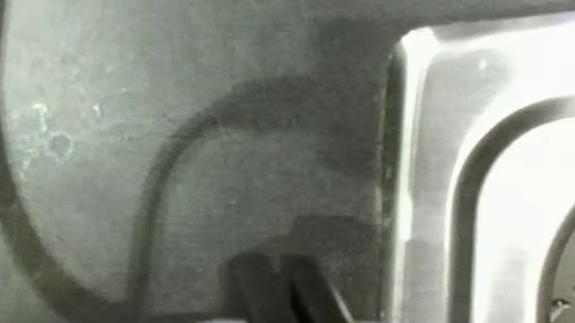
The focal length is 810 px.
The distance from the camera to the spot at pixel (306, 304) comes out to 15 cm.
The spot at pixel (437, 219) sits 23 cm from the camera.
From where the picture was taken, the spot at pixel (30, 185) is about 23 cm away.
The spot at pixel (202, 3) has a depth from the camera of 23 cm.
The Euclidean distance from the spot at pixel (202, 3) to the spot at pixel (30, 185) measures 7 cm.
